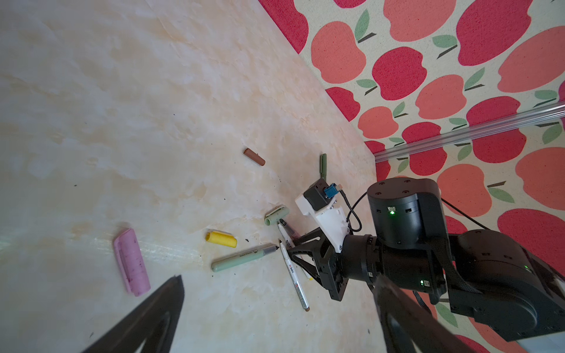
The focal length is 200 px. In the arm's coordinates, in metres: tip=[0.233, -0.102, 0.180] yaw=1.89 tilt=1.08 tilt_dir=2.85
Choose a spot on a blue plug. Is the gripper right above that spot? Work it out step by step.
Blue plug: at (330, 192)
Going straight down, the gripper lands at: (154, 266)
Error right in the picture ≈ 0.182 m
Error up in the picture ≈ 0.087 m
Picture right, in the arm's axes = (cos(yaw), sin(yaw)) = (cos(1.89), sin(1.89)) = (-0.314, 0.949)
Picture up, in the arm's axes = (-sin(yaw), cos(yaw)) = (-0.949, -0.314)
Move = error right * picture right + error up * picture up = 0.182 * (-0.314, 0.949) + 0.087 * (-0.949, -0.314) = (-0.140, 0.145) m
New position = tip + move = (0.233, -0.102) + (-0.140, 0.145) = (0.093, 0.043) m
Length of the move = sqrt((-0.140)^2 + 0.145^2) = 0.202 m
Lined up (within 0.02 m)? 0.202 >= 0.02, so no
